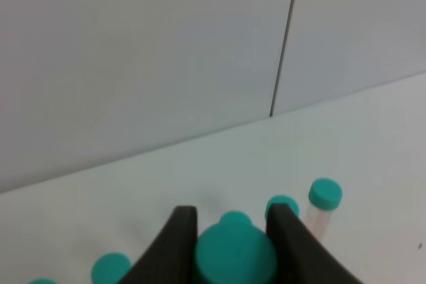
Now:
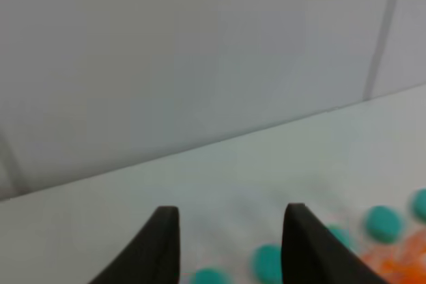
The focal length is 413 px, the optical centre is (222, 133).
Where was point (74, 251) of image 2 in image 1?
out of view
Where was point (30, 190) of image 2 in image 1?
out of view
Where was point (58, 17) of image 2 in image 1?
out of view
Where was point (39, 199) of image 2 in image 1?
out of view
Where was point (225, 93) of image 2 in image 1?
[113, 105]
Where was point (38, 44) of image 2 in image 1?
out of view
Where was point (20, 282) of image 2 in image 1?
out of view
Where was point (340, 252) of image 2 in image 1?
on the gripper
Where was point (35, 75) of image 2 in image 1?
out of view
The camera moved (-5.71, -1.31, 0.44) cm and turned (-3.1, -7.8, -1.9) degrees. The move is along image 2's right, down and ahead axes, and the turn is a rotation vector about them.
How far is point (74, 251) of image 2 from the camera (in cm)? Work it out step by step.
Match in image 1: out of view, so can't triangulate
Estimated depth ≈ 35.2 cm
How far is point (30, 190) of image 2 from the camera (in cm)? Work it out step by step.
Match in image 1: out of view, so can't triangulate
Estimated depth ≈ 43.8 cm
